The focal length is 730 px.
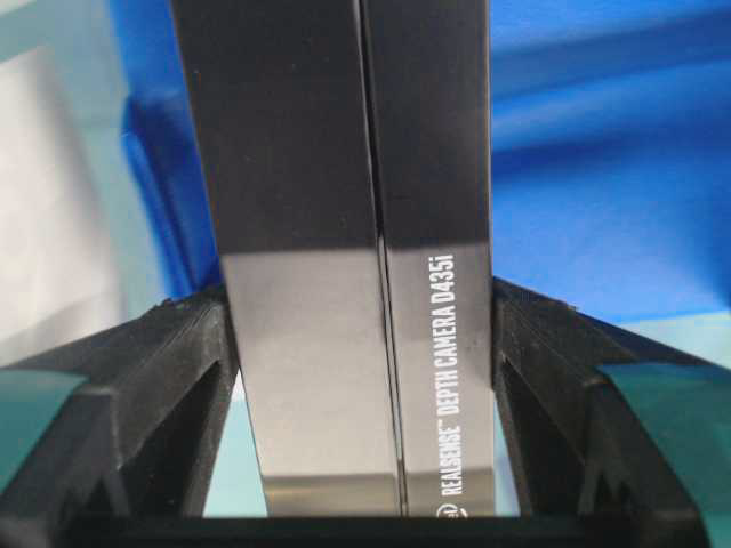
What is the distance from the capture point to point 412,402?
0.157 meters

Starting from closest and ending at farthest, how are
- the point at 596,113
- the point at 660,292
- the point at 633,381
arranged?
1. the point at 633,381
2. the point at 596,113
3. the point at 660,292

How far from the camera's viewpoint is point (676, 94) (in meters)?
0.225

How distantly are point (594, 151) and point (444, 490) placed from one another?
12.4 cm

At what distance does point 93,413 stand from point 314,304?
0.060m

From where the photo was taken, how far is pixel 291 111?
0.132 meters

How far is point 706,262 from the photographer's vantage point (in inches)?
10.02

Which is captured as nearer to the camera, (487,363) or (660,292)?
(487,363)

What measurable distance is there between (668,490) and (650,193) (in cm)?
17.7

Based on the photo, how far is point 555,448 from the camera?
12.9 cm

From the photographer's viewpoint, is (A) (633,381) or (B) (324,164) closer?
(A) (633,381)

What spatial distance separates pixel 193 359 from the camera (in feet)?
0.452

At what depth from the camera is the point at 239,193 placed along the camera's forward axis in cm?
13.8

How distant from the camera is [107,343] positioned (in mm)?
116

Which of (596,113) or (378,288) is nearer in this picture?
(378,288)

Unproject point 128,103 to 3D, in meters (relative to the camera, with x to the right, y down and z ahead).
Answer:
(-0.064, -0.047, 0.207)

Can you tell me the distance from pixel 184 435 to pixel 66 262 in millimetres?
146

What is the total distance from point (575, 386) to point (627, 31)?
14.2 centimetres

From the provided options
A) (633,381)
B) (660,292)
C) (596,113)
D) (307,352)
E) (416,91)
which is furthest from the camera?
(660,292)

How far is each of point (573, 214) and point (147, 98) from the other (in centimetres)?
14.1

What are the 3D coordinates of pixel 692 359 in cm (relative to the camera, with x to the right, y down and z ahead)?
(5.1, 1.4, 11.0)

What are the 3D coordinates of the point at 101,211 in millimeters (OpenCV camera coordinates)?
(-88, -20, 252)

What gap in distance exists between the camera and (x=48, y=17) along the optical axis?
213mm
